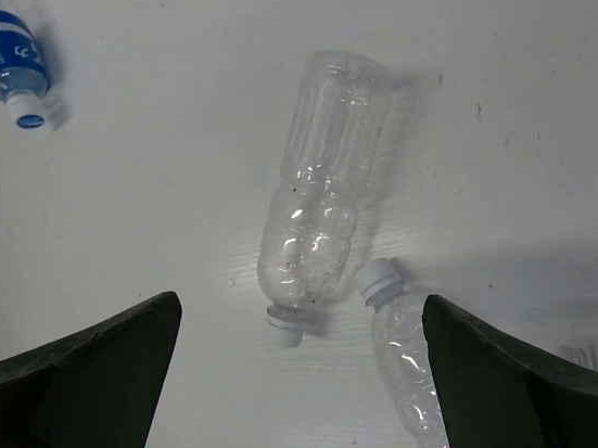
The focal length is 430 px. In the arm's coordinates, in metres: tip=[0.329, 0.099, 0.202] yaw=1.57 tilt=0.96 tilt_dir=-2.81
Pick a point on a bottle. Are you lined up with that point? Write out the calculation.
Bottle: at (341, 112)
Where the gripper would land, going straight down: (411, 278)
Gap right in the picture ≈ -0.044 m
Gap up in the picture ≈ 0.120 m
Picture right, in the arm's axes = (cos(yaw), sin(yaw)) = (cos(1.57), sin(1.57)) = (0.001, 1.000)
Picture up, in the arm's axes = (-sin(yaw), cos(yaw)) = (-1.000, 0.001)
Move = gap right * picture right + gap up * picture up = -0.044 * (0.001, 1.000) + 0.120 * (-1.000, 0.001) = (-0.120, -0.044) m
New position = tip + move = (0.329, 0.099) + (-0.120, -0.044) = (0.209, 0.055) m
Distance to move = sqrt((-0.120)^2 + (-0.044)^2) = 0.128 m
Lined up (within 0.02 m)? 0.128 >= 0.02, so no
